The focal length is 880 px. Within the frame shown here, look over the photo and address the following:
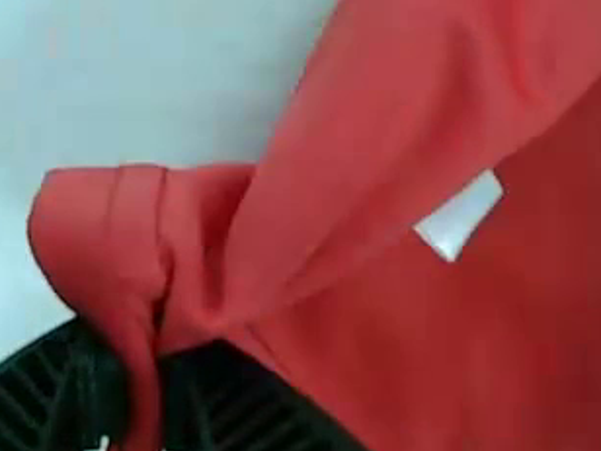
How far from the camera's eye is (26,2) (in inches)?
7.77

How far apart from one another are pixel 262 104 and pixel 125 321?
0.307 feet

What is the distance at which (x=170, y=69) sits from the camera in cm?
20.1

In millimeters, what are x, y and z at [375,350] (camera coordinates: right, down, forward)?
(17, 28, 204)

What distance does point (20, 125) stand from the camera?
0.20 m

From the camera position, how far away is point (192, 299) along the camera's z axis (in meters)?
0.12

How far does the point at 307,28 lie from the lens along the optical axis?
0.653ft

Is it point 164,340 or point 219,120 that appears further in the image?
point 219,120

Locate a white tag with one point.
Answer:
[457, 217]

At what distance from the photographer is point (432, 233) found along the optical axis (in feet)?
0.66

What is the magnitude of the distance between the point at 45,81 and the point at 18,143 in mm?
17

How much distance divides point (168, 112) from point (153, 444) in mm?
98

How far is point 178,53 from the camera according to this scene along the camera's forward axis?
20.0 centimetres

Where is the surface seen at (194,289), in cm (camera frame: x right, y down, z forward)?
(-1.5, 0.9, 12.3)

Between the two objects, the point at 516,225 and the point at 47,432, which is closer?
the point at 47,432

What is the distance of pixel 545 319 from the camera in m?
0.21

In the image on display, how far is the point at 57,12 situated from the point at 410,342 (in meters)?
0.11

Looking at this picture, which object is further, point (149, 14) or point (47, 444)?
point (149, 14)
